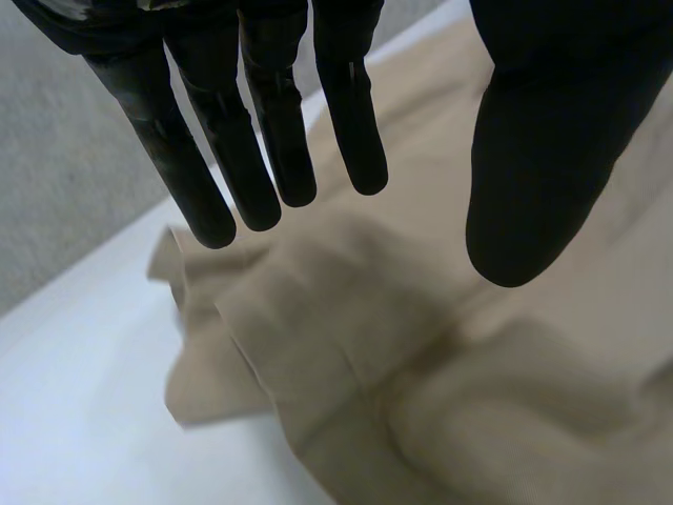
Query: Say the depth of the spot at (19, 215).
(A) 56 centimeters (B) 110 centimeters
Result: A
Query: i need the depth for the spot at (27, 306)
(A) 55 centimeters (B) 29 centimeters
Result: A
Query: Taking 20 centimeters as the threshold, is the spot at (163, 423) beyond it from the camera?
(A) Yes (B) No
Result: A
